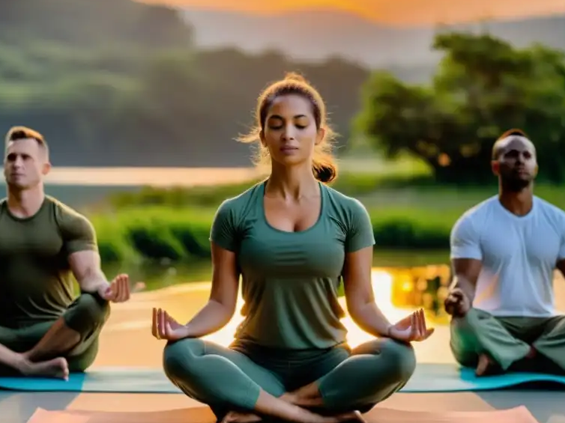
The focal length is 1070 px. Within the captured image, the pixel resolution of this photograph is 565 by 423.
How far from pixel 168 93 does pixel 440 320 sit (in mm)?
8763

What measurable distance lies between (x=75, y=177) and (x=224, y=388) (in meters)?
10.5

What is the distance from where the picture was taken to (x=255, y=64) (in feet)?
46.5

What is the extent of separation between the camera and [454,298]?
438 centimetres

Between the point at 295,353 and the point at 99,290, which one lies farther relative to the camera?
the point at 99,290

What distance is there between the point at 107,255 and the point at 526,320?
6.30m

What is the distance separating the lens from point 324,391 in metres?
3.45

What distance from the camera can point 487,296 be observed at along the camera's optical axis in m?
4.65

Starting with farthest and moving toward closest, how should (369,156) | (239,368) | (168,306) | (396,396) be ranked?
1. (369,156)
2. (168,306)
3. (396,396)
4. (239,368)

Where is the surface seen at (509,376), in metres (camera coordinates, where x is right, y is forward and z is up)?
(0.93, 4.39, -0.68)

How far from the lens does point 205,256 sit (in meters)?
10.9

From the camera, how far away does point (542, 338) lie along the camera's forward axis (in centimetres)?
448

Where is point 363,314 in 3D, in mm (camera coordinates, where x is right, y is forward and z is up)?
(267, 3543, -343)

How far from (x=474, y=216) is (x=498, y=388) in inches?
31.2

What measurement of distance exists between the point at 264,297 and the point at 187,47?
433 inches

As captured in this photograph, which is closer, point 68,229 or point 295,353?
point 295,353

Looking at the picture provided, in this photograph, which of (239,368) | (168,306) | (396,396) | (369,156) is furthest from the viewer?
(369,156)

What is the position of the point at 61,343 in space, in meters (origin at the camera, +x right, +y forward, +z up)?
(-0.91, 4.40, -0.54)

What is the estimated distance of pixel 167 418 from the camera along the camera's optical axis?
3633 millimetres

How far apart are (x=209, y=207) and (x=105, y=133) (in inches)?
87.3

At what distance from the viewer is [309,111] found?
141 inches

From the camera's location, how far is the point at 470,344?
4.48 meters

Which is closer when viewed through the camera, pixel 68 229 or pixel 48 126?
pixel 68 229
